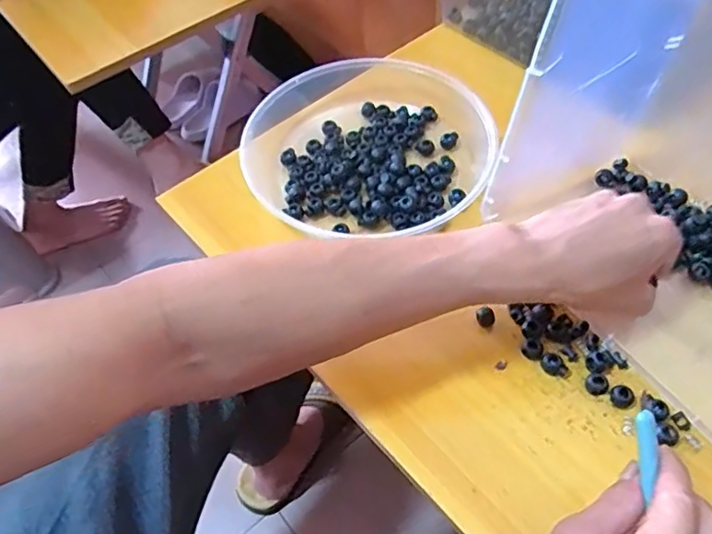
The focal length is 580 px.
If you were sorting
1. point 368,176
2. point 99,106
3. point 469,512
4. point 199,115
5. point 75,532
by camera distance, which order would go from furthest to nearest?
point 199,115 → point 99,106 → point 368,176 → point 75,532 → point 469,512

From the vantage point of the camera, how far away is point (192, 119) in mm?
1356

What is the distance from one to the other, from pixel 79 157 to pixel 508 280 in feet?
3.517

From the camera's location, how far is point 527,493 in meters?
0.381

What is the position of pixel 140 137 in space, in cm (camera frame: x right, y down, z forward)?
(-38.1, -22.9, 102.7)

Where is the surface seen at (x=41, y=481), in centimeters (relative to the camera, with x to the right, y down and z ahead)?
(-23.1, 15.8, 42.8)

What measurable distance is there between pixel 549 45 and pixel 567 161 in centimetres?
13.2

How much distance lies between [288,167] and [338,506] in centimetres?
54.0

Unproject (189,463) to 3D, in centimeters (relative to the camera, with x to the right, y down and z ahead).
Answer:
(-13.9, 16.4, 48.4)

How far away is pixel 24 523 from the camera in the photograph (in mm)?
417

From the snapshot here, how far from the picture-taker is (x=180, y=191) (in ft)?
1.876

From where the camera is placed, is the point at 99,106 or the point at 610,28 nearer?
the point at 610,28

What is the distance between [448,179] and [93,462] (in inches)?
14.78

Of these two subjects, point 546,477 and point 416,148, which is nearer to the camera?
point 546,477

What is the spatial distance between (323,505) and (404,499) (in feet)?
0.394

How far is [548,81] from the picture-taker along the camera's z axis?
41.5cm

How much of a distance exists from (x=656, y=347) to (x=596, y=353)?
0.047 meters

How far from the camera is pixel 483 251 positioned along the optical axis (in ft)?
1.181

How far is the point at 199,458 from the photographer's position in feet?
1.619

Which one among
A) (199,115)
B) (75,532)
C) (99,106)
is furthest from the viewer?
(199,115)

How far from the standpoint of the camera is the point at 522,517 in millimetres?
371

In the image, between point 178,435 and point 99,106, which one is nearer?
point 178,435

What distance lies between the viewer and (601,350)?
1.413 feet
